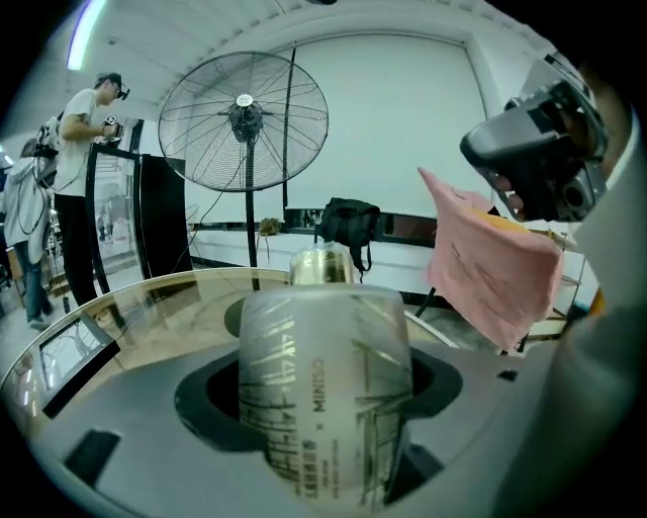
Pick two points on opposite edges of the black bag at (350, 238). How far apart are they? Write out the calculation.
True size ≈ 34.4 cm
Edges: (320, 234), (369, 242)
Apparent size = sqrt((369 - 320)^2 + (242 - 234)^2) = 50 px
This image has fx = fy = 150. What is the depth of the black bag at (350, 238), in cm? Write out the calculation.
Distance = focal length * true size / apparent size = 150 * 34.4 / 50 = 103.2 cm
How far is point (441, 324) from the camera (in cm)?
78.0
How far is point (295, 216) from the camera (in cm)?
140.8
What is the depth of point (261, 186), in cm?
57.0
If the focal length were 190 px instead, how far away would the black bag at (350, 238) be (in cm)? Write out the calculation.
Distance = focal length * true size / apparent size = 190 * 34.4 / 50 = 130.7 cm
